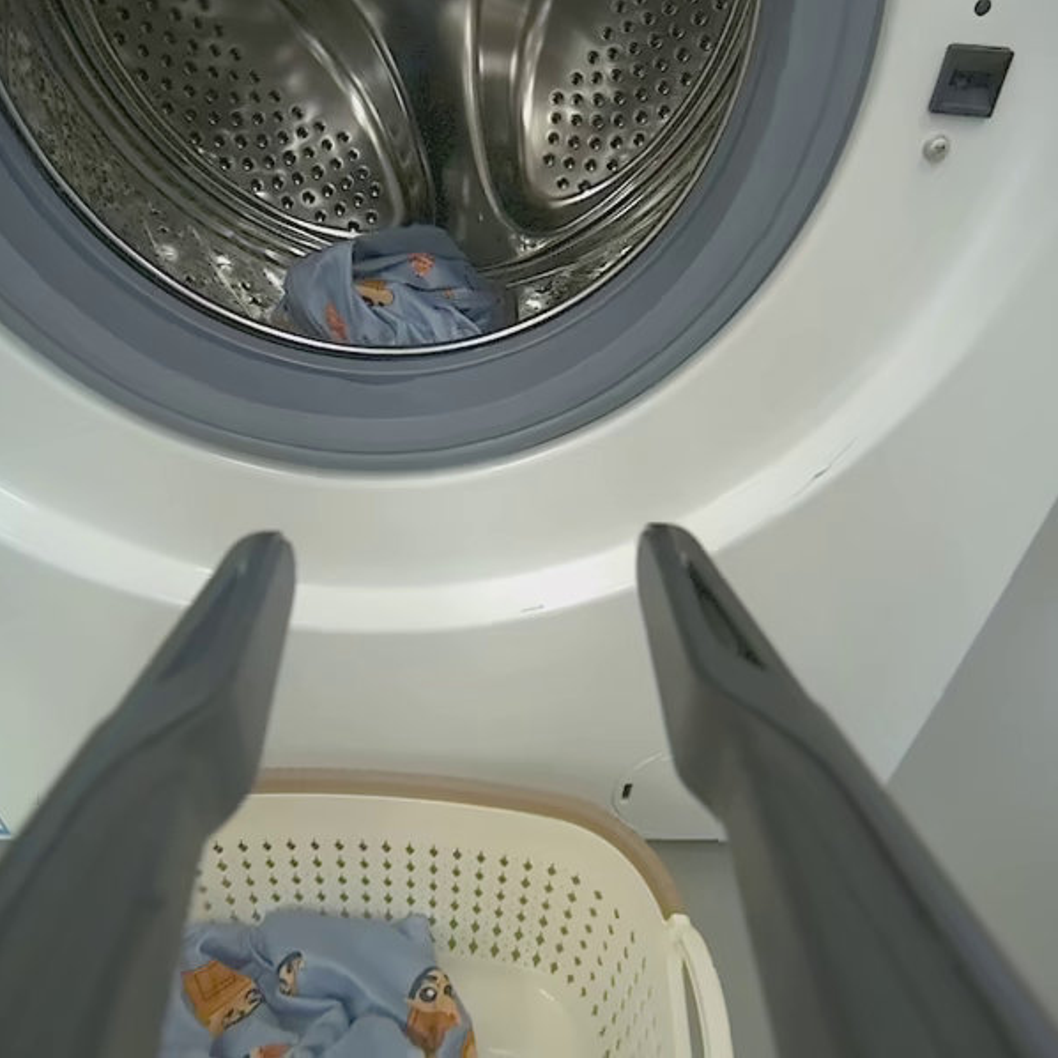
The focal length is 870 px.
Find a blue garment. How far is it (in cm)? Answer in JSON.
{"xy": [386, 292], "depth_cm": 44.2}
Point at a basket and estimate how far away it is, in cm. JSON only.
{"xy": [574, 956], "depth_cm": 43.6}
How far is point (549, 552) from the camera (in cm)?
37.0
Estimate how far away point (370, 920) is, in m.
0.432
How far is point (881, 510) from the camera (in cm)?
34.4
